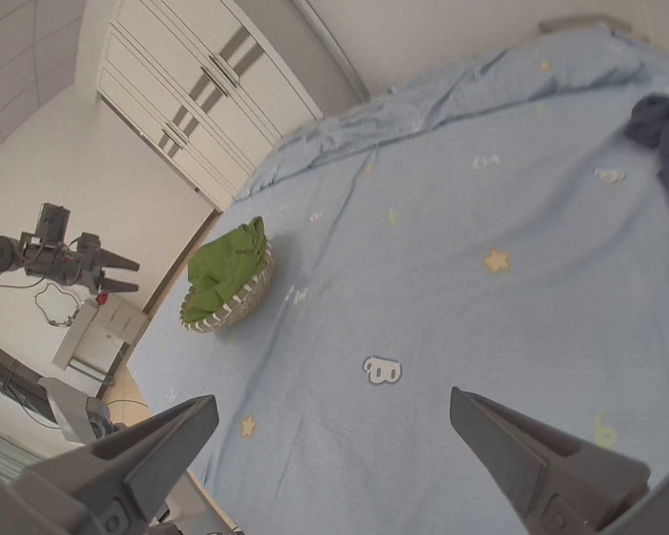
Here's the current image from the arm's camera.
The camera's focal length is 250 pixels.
How far from the camera would you say pixel (124, 301) is, in centimeters? Format: JSON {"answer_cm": 238.9}
What's the z-distance of pixel (135, 235) from the camera, in centimeters? Format: JSON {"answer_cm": 235.7}
Tell me the distance from the viewpoint to pixel (534, 353). Give it in centimeters. Format: JSON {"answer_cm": 20.4}
Is the gap between the camera and pixel (286, 396) smaller than 40 centimeters? Format: JSON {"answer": true}
How far back from the lens is pixel (413, 152), in centimeters? Format: JSON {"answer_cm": 56.6}
In three-dimensional space, how far apart are pixel (413, 152) and pixel (124, 301), in centimeters? Format: JSON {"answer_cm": 328.4}
